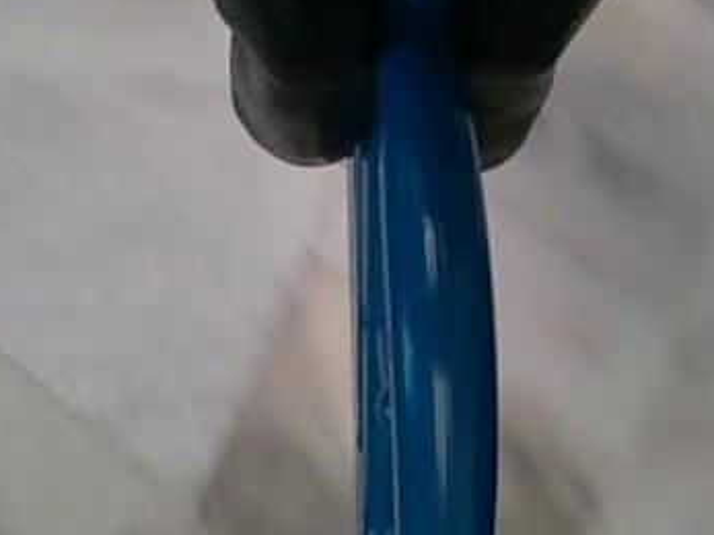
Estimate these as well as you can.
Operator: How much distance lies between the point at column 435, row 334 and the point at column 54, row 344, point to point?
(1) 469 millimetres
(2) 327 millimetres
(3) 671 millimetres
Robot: 3
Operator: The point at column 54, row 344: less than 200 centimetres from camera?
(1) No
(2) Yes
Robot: 2
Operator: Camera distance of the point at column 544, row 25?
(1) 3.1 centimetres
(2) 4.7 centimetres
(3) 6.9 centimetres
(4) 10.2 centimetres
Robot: 3
